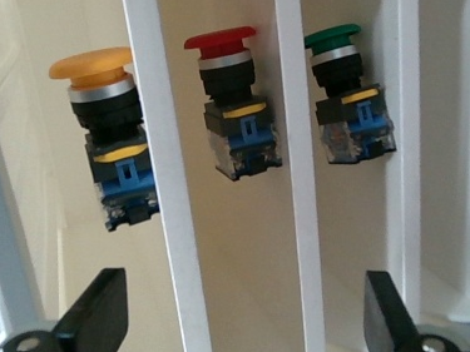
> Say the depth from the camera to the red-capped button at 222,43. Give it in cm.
Roughly 24.8 cm
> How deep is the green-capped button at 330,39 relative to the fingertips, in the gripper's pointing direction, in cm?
Roughly 11.7 cm
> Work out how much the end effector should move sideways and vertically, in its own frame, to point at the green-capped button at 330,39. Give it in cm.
Right: 4.1 cm and up: 9.8 cm
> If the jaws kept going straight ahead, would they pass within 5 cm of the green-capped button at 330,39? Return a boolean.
False
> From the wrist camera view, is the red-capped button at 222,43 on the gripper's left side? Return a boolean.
True
